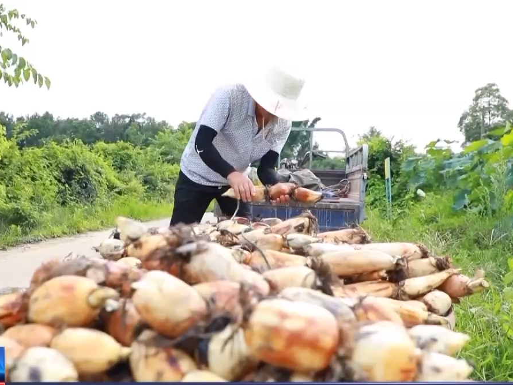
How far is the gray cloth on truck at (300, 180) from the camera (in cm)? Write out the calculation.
Edge pixels: (277, 173), (324, 185)
Actual size: about 35.3 cm
Size in pixels = sqrt((324 - 277)^2 + (185 - 173)^2) = 49 px
Focal length: about 540 px
Depth = focal length * actual size / size in pixels = 540 * 35.3 / 49 = 389.0 cm
